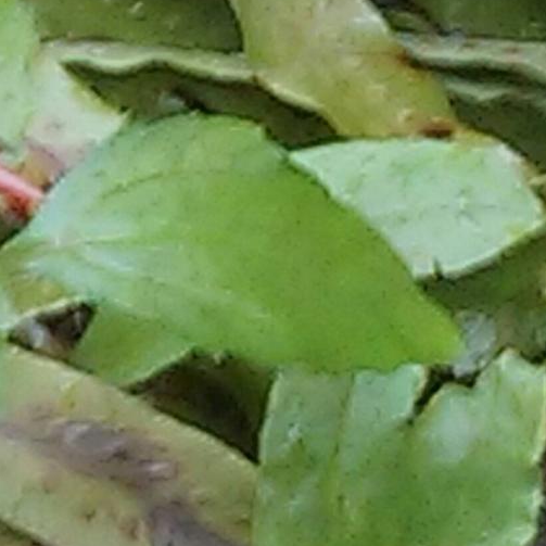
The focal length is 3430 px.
- Hey, how wide's the green leaf at pixel [230, 251]? [millimetres] Use a full sentence.
- Side to side, the width of the green leaf at pixel [230, 251] is about 33 mm.
